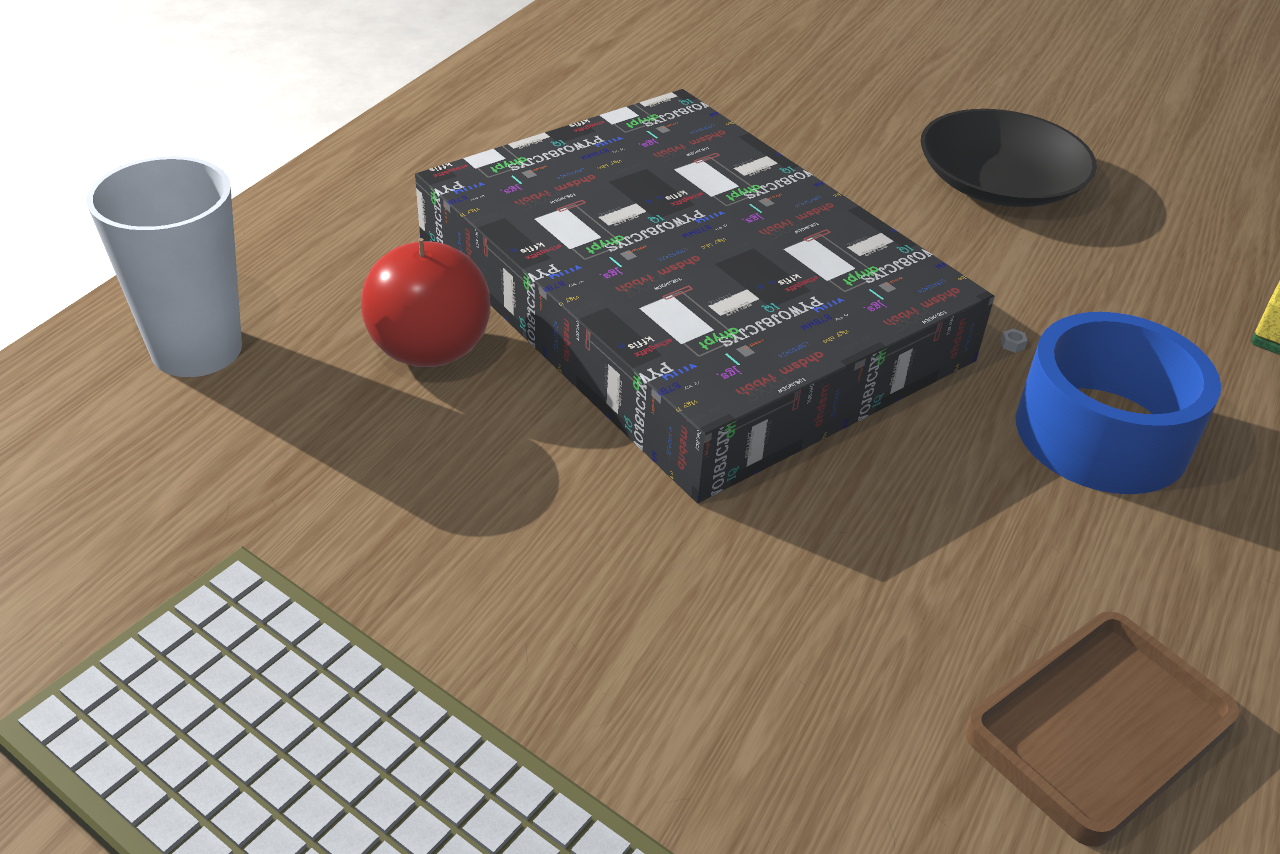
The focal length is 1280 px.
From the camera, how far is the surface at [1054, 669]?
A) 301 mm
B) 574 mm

B) 574 mm

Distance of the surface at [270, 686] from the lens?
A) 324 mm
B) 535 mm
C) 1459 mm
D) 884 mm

B) 535 mm

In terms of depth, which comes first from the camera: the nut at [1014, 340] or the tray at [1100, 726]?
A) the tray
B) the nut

A) the tray

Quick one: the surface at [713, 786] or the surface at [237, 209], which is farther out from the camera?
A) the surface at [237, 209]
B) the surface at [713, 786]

A) the surface at [237, 209]

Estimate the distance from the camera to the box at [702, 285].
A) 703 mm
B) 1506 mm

A) 703 mm

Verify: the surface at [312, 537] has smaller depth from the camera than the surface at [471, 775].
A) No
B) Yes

A) No

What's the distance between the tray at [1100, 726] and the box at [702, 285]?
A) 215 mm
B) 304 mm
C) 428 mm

B) 304 mm

